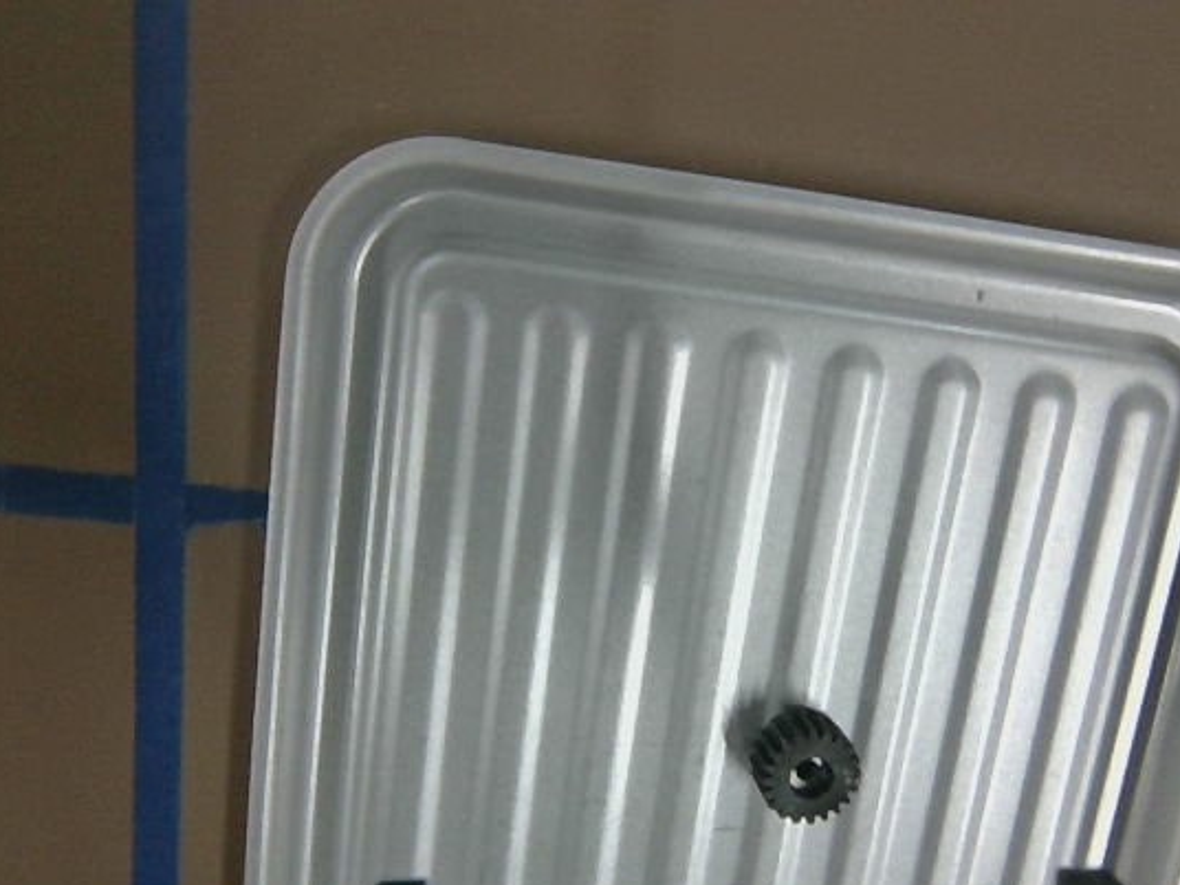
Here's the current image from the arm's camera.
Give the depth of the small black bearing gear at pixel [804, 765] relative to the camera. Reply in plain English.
About 21.5 cm.
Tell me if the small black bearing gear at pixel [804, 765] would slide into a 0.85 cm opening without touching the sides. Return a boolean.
false
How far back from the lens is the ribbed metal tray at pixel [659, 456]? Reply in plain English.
20.7 cm, roughly.
